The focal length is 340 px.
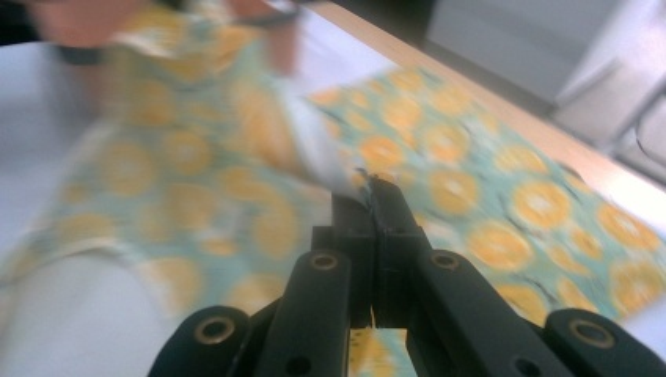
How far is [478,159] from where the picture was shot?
34.5 centimetres

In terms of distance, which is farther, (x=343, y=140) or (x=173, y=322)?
(x=343, y=140)

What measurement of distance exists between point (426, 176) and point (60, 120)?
383mm

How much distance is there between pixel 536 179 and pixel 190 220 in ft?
1.022

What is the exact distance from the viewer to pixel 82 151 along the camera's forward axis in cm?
32.6

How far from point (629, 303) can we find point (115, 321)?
360 mm

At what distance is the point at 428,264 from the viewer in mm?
71

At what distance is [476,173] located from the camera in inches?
13.11

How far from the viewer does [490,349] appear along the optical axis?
4.9cm

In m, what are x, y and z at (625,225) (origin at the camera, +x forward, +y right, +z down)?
(0.280, 0.244, 0.030)

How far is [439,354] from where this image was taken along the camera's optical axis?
0.062m

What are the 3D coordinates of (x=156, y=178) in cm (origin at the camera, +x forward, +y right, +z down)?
(29.8, -15.4, -1.0)

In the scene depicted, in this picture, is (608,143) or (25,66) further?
(608,143)

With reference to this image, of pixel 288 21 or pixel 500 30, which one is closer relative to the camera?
pixel 288 21

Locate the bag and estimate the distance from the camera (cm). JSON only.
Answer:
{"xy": [440, 181], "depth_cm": 32.3}

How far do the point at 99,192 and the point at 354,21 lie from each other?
1.568ft

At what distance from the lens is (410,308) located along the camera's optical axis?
77 millimetres

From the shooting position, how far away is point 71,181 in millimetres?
301
